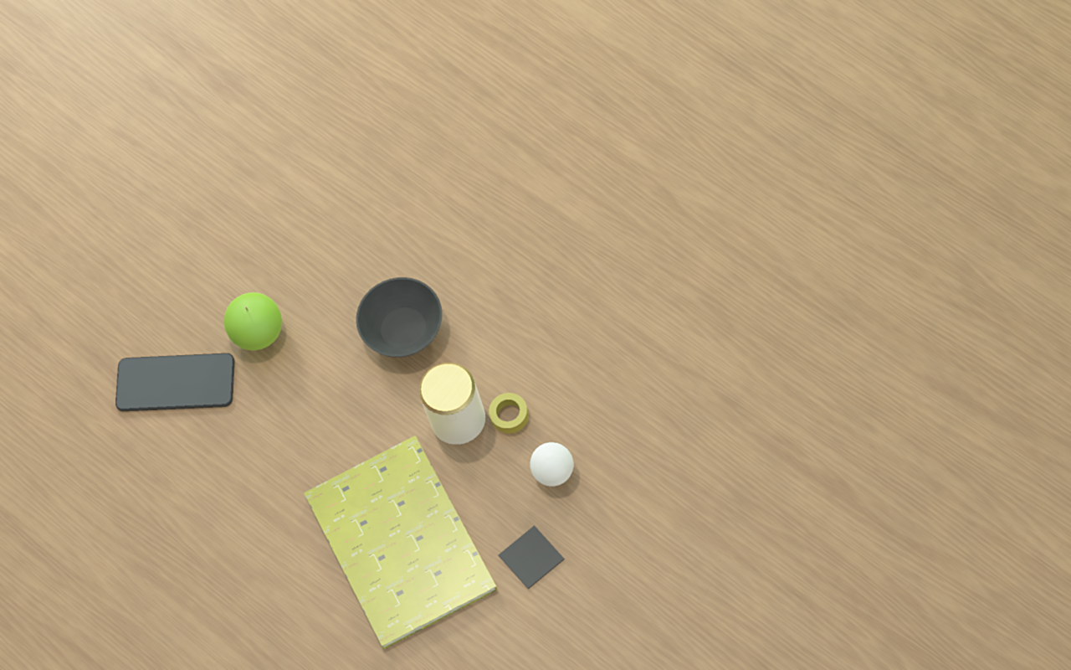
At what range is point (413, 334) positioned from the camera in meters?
3.802

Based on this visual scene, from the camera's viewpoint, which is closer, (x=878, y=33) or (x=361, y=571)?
(x=361, y=571)

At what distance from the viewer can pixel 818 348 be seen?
146.78 inches

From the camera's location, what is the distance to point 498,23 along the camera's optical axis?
13.105ft

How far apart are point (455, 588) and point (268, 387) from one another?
400 mm

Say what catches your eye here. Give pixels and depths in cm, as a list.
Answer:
- ball [551, 464]: 364.5 cm
- bowl [399, 316]: 381.5 cm

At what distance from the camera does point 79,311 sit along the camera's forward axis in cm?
388.1

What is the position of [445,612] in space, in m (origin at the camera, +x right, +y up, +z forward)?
(-0.116, -0.357, 3.621)

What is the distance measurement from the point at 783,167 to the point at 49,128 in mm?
1047

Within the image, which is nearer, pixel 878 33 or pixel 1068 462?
pixel 1068 462

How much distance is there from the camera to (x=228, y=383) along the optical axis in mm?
3799

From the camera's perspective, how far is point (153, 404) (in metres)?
3.799

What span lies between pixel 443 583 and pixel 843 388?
586 millimetres

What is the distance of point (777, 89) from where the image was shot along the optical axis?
3898 millimetres

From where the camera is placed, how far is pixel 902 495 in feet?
11.907

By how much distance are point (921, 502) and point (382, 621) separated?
0.712m

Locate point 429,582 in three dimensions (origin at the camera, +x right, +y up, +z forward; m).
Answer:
(-0.137, -0.320, 3.640)
